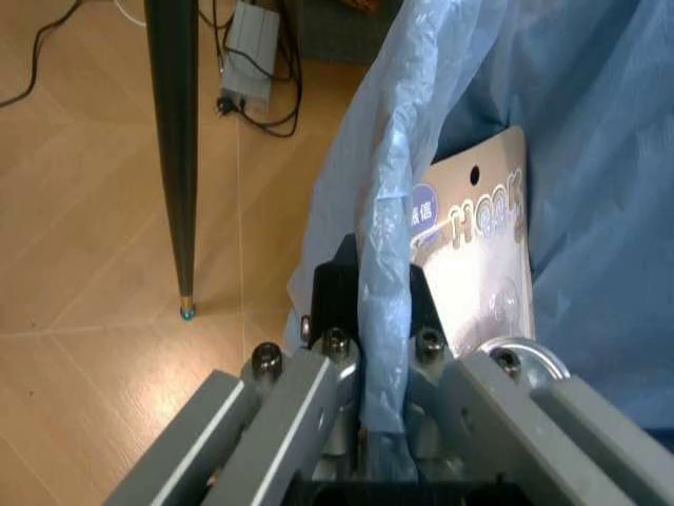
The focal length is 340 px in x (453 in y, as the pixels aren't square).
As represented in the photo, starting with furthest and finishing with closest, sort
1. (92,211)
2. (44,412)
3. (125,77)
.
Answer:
(125,77)
(92,211)
(44,412)

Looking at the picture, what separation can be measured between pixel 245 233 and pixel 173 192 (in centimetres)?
40.1

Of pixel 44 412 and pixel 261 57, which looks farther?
pixel 261 57

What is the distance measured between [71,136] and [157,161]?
0.203m

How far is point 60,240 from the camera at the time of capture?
754mm

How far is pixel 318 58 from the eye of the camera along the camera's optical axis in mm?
1081

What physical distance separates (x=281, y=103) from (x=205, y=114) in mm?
215

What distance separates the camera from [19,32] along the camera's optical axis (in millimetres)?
864

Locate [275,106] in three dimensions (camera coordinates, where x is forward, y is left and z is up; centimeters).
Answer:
(99.4, 17.6, 32.6)

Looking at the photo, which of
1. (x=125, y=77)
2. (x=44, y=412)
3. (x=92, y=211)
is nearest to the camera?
(x=44, y=412)

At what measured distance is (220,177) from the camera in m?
0.892

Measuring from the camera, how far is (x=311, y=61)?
3.521 feet

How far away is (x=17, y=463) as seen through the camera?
633 millimetres

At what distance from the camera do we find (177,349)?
0.753 m

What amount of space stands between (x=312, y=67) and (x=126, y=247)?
657 mm

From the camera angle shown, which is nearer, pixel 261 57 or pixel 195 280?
pixel 195 280

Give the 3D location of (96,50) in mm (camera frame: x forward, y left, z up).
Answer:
(903, 644, 415)

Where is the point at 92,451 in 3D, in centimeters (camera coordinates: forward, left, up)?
(66.4, 48.1, -28.9)

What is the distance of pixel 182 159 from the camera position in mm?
429

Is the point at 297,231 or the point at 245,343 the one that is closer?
the point at 245,343

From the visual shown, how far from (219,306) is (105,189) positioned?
1.143 ft

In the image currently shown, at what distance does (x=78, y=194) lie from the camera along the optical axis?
0.791 meters

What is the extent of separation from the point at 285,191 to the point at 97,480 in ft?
2.055
